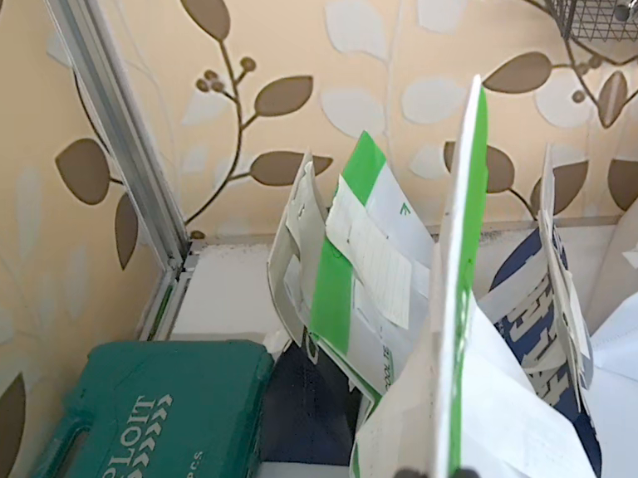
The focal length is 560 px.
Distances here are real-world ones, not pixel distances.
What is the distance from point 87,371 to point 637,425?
0.549 metres

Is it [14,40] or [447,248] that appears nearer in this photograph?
[447,248]

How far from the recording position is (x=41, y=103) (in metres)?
0.559

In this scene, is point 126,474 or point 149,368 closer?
point 126,474

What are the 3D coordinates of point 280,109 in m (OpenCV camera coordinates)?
(-0.040, -0.150, 0.694)

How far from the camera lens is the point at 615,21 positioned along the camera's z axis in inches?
17.27

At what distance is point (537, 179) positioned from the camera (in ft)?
2.355

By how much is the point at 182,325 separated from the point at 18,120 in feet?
0.943

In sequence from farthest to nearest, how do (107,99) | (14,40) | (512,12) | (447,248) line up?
(107,99)
(512,12)
(14,40)
(447,248)

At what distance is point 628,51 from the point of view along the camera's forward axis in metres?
0.585

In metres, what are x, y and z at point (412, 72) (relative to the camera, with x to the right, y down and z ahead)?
(0.114, -0.186, 0.640)

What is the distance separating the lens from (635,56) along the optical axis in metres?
0.587

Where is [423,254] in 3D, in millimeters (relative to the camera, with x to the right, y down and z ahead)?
(100, 13, 510)

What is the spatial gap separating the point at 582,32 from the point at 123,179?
20.73 inches

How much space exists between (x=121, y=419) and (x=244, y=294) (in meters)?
0.204

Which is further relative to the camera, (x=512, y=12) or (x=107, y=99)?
(x=107, y=99)

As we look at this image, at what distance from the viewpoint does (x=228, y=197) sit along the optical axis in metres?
0.794

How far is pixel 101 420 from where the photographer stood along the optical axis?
58.6cm

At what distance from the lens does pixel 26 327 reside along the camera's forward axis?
1.780 feet

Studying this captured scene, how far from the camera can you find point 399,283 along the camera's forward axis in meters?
0.453

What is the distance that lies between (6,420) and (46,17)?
1.095 feet

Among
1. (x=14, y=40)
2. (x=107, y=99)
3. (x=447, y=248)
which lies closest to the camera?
(x=447, y=248)

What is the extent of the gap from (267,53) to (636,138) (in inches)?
18.82
